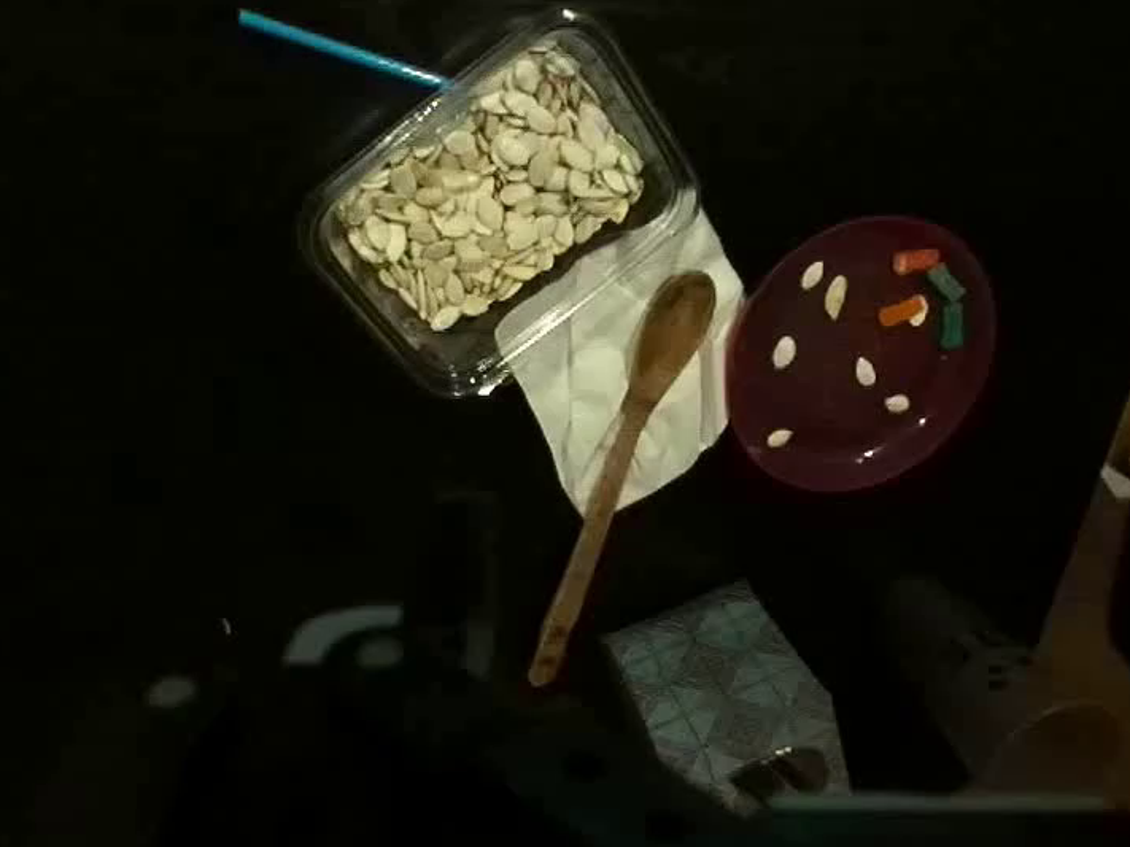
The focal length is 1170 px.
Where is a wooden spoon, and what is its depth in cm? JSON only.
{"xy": [671, 337], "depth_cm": 70.9}
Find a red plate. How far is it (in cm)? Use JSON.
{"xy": [824, 437], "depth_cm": 78.3}
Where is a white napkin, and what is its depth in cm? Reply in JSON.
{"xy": [584, 374], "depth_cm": 70.6}
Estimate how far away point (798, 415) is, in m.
0.770
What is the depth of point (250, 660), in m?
0.722
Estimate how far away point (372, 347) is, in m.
0.662
